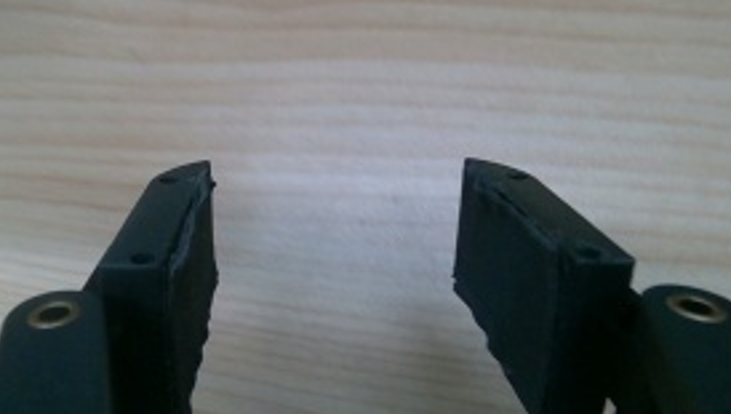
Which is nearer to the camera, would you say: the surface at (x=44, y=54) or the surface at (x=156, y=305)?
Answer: The surface at (x=156, y=305)
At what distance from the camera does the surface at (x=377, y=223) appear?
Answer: 5.3 in
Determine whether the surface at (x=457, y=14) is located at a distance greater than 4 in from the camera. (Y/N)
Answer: Y
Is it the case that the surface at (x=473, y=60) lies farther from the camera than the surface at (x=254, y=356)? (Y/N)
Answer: Y
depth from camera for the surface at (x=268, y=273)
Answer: 5.0 in
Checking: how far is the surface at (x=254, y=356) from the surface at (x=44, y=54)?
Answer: 4.0 in
